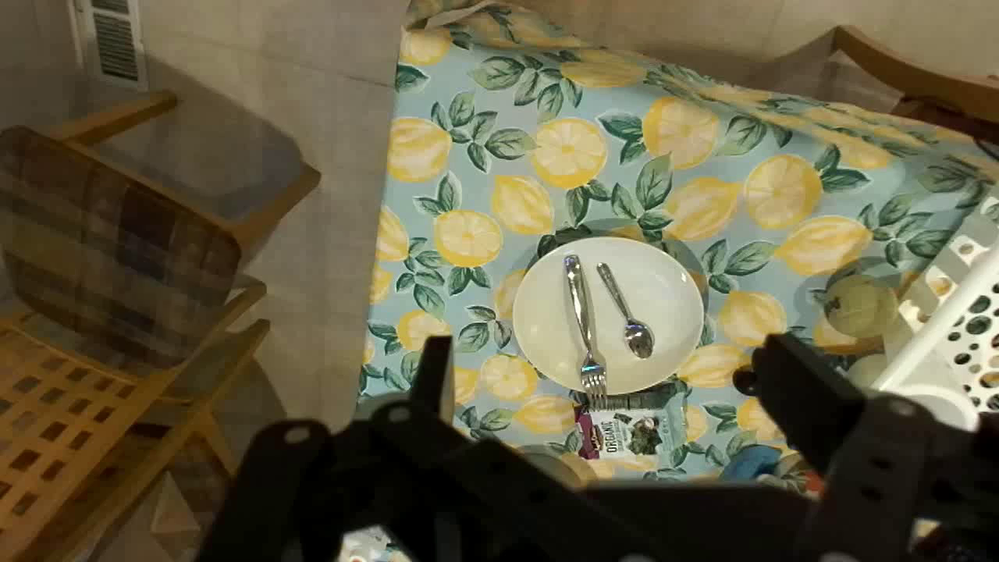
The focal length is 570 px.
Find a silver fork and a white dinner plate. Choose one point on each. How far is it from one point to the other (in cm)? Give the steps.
Silver fork: at (582, 321), depth ≈ 68.8 cm
White dinner plate: at (670, 302), depth ≈ 66.6 cm
Gap in the image plane ≈ 10.1 cm
Depth gap = 68.8 − 66.6 = 2.2 cm
Straight-line distance = √(gap in the image plane² + depth gap²) = √(10.1² + 2.2²) = 10.3 cm
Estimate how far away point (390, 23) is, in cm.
123.6
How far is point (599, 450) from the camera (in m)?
0.757
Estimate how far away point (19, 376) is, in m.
1.092
